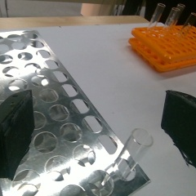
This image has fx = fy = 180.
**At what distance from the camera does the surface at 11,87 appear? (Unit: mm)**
roughly 166 millimetres

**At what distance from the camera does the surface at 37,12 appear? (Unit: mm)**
roughly 1989 millimetres

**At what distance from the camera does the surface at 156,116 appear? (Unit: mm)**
roughly 304 millimetres

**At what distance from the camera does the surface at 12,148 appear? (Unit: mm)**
roughly 69 millimetres

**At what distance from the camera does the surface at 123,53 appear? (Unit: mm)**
roughly 424 millimetres

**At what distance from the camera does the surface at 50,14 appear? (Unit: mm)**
roughly 2039 millimetres

